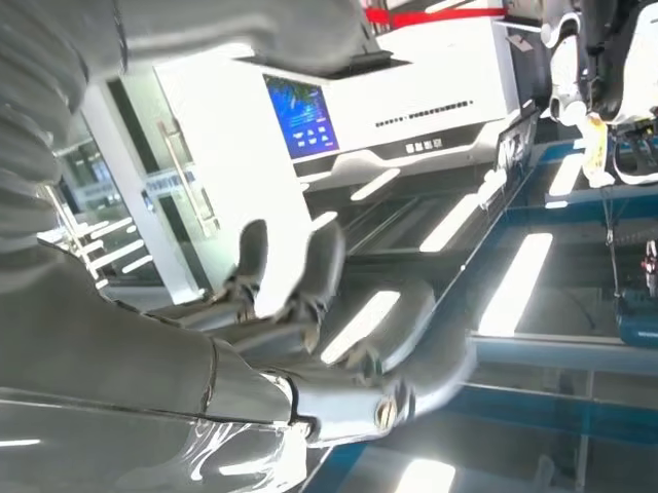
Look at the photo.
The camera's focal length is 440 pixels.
how far away is point [641, 423] from point [649, 72]
Use centimetres.
137 centimetres
How much is the distance from point [656, 314] to point [624, 145]? Use centimetres.
73 centimetres
From point [648, 66], how far is point [558, 344]? Use centimetres.
138 centimetres
Is point [649, 72] more remote from the camera than point [641, 423]? Yes or no?
No
Quick one: depth of point [624, 145]? Use centimetres.
173 centimetres
Judging by depth only, is point [656, 314] nearer to the viewer than point [648, 66]? Yes or no?
No
What is the depth value of point [596, 136]? Use centimetres.
171 centimetres
Report the depth value at point [558, 344]. Use centimetres.
224 centimetres
